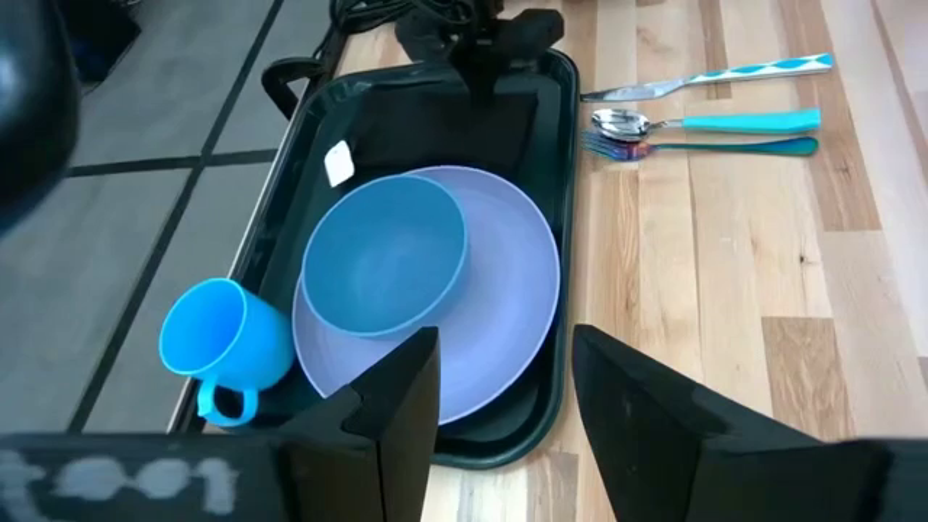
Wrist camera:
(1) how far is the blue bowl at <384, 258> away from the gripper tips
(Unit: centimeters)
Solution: I'd put it at 35.7 cm.
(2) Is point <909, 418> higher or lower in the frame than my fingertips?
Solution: In the frame, point <909, 418> appears lower than the fingertips.
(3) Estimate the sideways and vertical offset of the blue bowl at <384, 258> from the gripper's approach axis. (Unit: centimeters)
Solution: Go 9.0 cm left and 9.3 cm down.
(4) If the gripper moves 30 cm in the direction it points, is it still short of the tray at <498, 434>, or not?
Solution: no
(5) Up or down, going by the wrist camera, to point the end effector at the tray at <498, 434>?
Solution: Move the hand down.
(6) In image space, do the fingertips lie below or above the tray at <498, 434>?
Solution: The fingertips appear above the tray at <498, 434> in the image.
